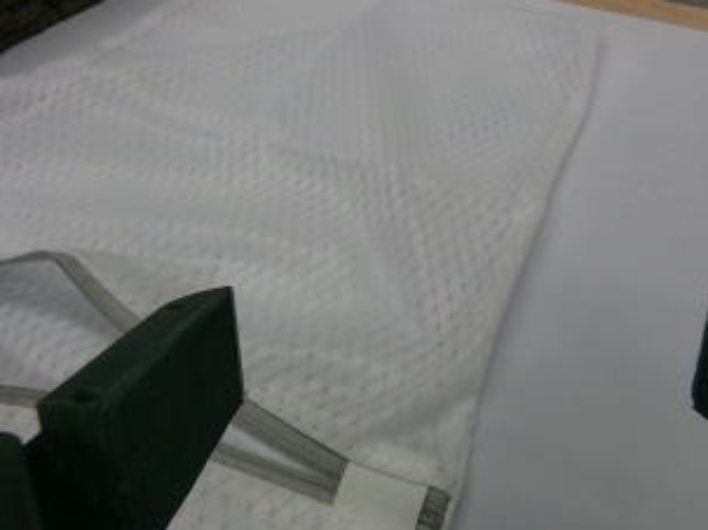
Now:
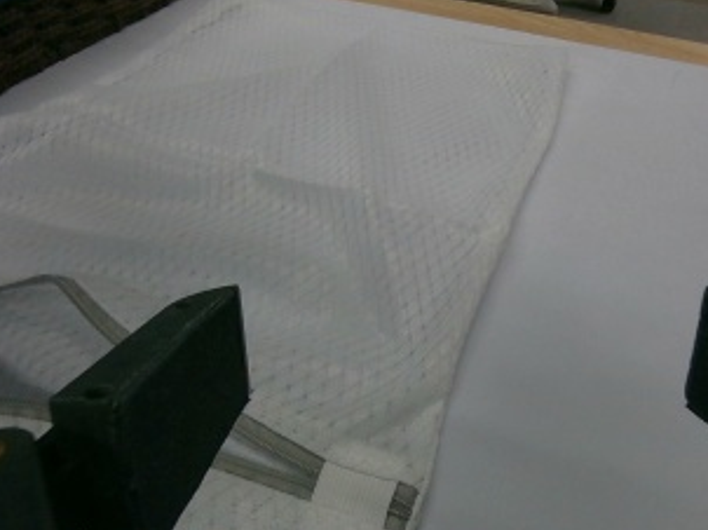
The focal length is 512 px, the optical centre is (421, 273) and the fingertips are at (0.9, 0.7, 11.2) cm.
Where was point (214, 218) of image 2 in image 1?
[225, 192]
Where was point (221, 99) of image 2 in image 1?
[233, 65]
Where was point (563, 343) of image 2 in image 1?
[603, 337]
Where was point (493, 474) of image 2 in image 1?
[531, 480]
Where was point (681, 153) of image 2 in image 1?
out of view
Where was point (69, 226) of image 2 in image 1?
[70, 198]
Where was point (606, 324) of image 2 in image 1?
[646, 317]
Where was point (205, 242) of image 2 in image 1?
[215, 218]
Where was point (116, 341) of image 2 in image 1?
[119, 325]
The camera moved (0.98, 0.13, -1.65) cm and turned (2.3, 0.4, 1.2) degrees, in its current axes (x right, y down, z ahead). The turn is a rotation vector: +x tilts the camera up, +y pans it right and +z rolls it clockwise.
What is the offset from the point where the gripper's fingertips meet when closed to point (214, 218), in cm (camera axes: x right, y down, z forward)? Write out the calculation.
Match in image 1: (225, 192)
Lens distortion: small
Corrected for the turn = (225, 192) rotated by (-2.3, -0.4, -1.2) degrees = (221, 217)
Disparity in x = 221 − 214 = 7 px, too small to triangulate
Depth by eye ≈ 24.0 cm
Right of the camera = (x − centre x) × depth / focal length = (214 − 421) × 24.0 / 512 = -9.7 cm
Down from the camera = (y − centre y) × depth / focal length = (218 − 273) × 24.0 / 512 = -2.6 cm
From the fingertips = (right, down, depth) − fingertips = (-9.7, -2.6, 24.0) − (0.9, 0.7, 11.2) = (-10.6, -3.3, 12.8) cm
Would the fingertips close on that exact spot? no
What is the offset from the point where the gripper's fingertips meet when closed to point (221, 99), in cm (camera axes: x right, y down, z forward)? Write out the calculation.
Match in image 1: (233, 65)
Lens distortion: small
Corrected for the turn = (233, 65) rotated by (-2.3, -0.4, -1.2) degrees = (228, 92)
Disparity in x = 228 − 221 = 7 px, too small to triangulate
Depth by eye ≈ 30.7 cm
Right of the camera = (x − centre x) × depth / focal length = (221 − 421) × 30.7 / 512 = -12.0 cm
Down from the camera = (y − centre y) × depth / focal length = (99 − 273) × 30.7 / 512 = -10.4 cm
From the fingertips = (right, down, depth) − fingertips = (-12.0, -10.4, 30.7) − (0.9, 0.7, 11.2) = (-12.9, -11.1, 19.5) cm
Would the fingertips close on that exact spot? no
